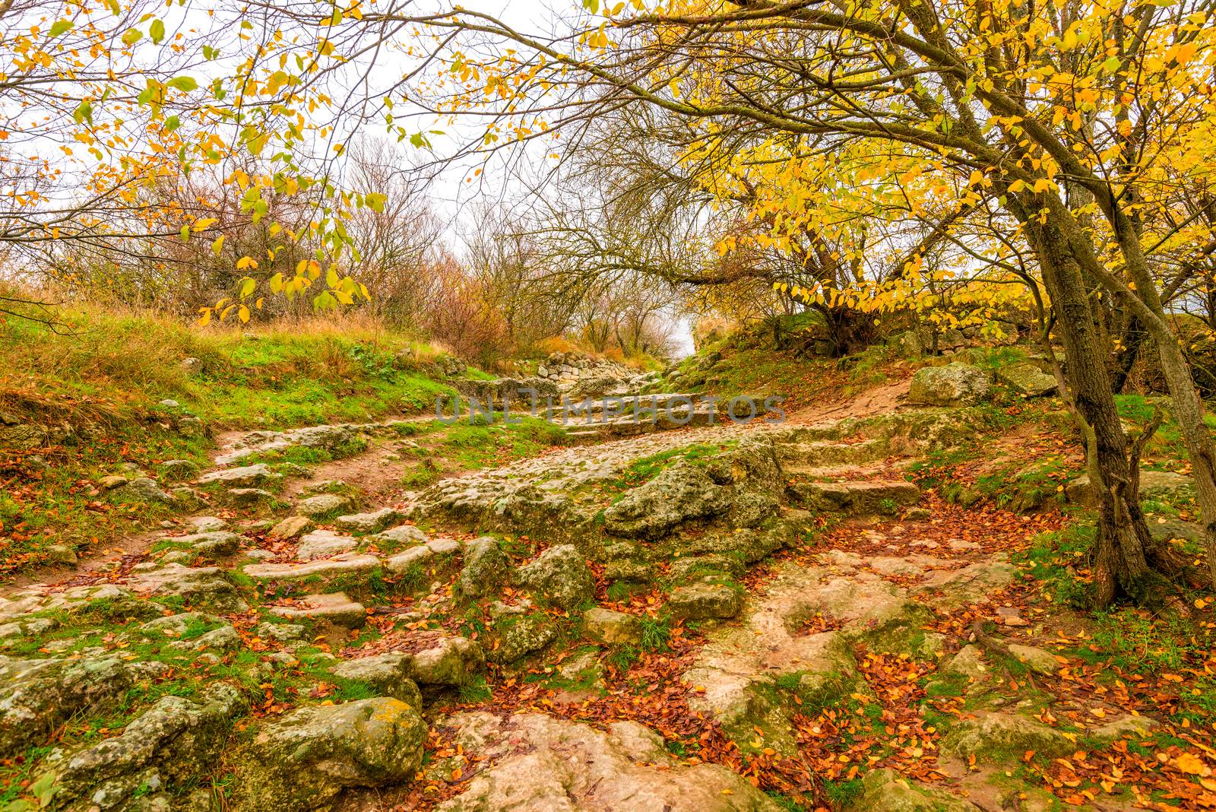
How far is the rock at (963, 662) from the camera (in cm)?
357.2
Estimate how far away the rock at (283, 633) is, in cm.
357.0
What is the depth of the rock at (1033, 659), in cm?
346.1
